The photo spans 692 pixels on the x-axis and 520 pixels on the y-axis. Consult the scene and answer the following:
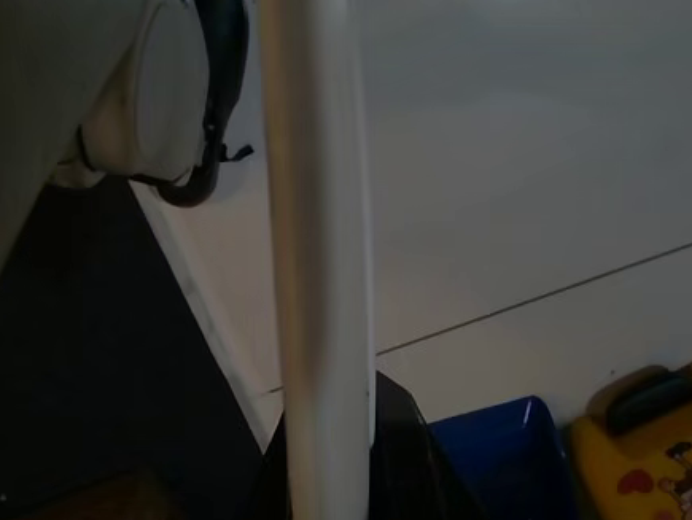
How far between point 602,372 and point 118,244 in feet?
1.863

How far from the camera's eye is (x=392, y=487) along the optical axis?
7.1 centimetres

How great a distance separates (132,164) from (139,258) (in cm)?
42.4

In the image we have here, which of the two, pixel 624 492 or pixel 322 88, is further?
pixel 624 492

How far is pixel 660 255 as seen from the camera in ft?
2.403

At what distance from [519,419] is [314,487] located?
0.765m

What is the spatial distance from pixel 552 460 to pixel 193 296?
1.509ft

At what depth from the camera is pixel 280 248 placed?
0.199ft

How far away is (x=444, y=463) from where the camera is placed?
0.075m

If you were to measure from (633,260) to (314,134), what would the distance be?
74.3cm

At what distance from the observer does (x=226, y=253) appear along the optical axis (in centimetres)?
67.0

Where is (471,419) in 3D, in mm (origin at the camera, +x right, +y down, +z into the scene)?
(149, 191, 776)

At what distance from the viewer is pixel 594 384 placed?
776mm

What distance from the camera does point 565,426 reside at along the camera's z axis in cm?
79.2

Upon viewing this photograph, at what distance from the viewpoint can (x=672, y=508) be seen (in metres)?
0.640

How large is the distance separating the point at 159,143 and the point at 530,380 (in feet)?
2.011

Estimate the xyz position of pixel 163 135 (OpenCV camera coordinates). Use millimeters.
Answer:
(-78, -53, 268)

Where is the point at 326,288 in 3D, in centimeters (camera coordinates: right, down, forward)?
(-0.2, 0.3, 6.0)

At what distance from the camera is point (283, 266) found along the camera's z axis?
0.199 feet
